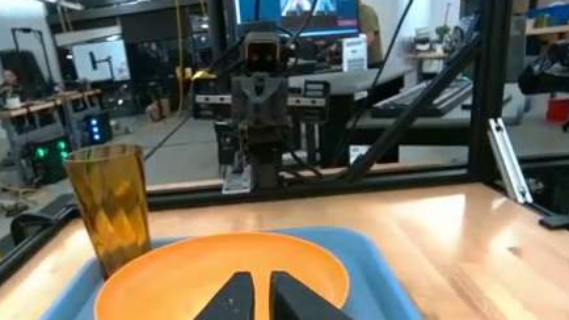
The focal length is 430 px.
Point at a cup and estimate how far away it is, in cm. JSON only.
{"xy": [104, 167], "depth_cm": 47.3}
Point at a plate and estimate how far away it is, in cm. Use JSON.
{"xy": [159, 290], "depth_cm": 49.2}
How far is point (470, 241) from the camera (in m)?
0.53
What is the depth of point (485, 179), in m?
0.73
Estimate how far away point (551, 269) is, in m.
0.45
